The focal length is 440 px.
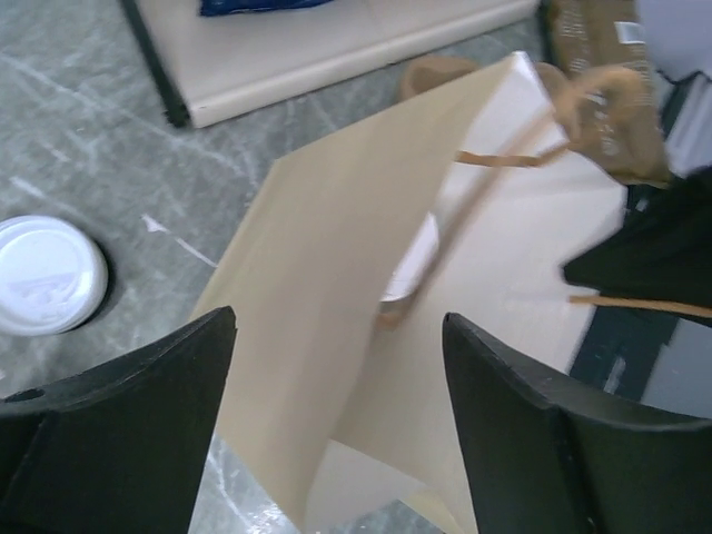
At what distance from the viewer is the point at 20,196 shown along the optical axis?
386 mm

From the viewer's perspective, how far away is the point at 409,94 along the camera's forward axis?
0.443m

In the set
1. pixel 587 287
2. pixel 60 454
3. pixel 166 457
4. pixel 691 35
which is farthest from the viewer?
pixel 691 35

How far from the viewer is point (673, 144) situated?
61.3 centimetres

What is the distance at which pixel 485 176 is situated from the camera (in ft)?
0.712

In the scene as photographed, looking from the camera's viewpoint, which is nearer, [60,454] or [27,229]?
[60,454]

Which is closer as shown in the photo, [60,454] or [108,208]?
[60,454]

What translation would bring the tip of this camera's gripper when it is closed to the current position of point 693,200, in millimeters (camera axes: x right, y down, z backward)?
(165, -50, -53)

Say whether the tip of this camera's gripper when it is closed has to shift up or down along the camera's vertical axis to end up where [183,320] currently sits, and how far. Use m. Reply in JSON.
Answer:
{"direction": "down", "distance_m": 0.030}

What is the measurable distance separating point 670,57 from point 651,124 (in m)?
0.190

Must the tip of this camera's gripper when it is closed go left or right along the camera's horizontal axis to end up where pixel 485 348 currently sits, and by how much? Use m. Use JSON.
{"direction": "right", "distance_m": 0.038}

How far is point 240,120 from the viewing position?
1.478 ft

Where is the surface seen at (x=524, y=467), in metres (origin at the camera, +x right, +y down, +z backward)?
(0.031, 0.037, -0.080)

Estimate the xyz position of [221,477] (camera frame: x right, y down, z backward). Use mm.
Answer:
(-122, 191, -397)

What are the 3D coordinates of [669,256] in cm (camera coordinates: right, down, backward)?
(15.0, -0.6, -20.5)

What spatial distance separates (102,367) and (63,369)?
35.2 cm

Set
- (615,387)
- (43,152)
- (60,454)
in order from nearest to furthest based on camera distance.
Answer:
(60,454)
(43,152)
(615,387)

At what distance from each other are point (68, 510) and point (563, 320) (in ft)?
0.799

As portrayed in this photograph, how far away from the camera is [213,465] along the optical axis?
397 millimetres

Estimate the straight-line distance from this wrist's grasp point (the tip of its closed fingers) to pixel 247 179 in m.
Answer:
0.331

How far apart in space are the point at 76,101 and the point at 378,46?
1.017 feet

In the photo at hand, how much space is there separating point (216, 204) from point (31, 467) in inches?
15.59

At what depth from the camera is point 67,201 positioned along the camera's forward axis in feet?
1.298

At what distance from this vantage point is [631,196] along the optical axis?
0.562 meters

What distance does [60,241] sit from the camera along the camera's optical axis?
0.342 meters

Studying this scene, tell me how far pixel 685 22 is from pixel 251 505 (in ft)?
2.713

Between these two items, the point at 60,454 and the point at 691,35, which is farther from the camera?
the point at 691,35
